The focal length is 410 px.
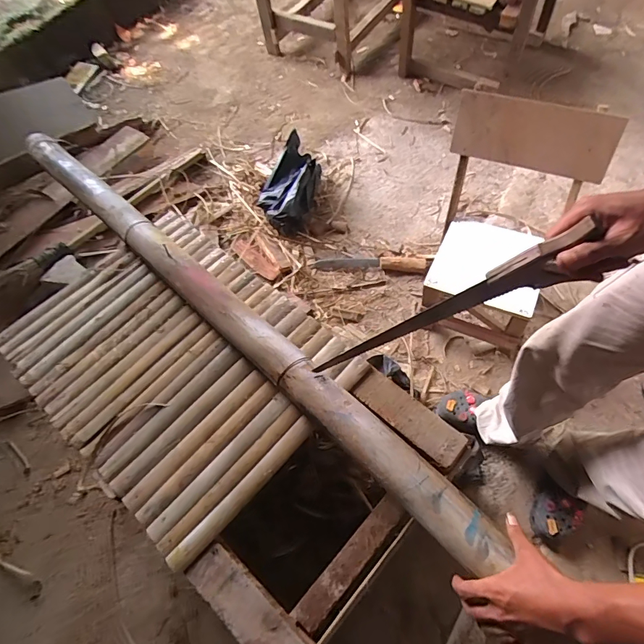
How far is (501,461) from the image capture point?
1.03 m

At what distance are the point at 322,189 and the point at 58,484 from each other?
122.4 cm

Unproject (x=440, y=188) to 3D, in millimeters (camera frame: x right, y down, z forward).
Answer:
(466, -519, 1547)

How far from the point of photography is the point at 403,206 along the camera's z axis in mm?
1515

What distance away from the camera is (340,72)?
1.91 metres

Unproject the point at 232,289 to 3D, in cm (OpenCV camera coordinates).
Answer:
(-16.5, -6.3, 80.4)

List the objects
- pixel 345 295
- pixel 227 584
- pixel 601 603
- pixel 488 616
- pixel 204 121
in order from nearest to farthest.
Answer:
1. pixel 601 603
2. pixel 488 616
3. pixel 227 584
4. pixel 345 295
5. pixel 204 121

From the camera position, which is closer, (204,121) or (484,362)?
(484,362)

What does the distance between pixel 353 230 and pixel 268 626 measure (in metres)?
1.19

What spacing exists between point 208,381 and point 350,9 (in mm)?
2069

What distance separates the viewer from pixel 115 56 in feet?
6.94

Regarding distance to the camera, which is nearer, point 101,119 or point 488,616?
point 488,616

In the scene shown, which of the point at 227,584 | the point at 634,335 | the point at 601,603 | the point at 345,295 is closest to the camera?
the point at 601,603

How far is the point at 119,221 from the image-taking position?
2.814 feet

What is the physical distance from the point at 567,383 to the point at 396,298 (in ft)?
2.36

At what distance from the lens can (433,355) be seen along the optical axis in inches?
47.80

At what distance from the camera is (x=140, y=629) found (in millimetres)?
974

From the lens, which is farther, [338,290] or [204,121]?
[204,121]

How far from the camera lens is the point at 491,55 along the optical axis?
1838mm

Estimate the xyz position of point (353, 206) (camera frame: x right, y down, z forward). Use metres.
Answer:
(0.127, -0.438, 1.536)

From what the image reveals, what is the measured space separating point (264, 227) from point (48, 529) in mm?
1056

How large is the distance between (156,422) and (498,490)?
0.81m

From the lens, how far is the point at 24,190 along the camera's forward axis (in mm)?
1562
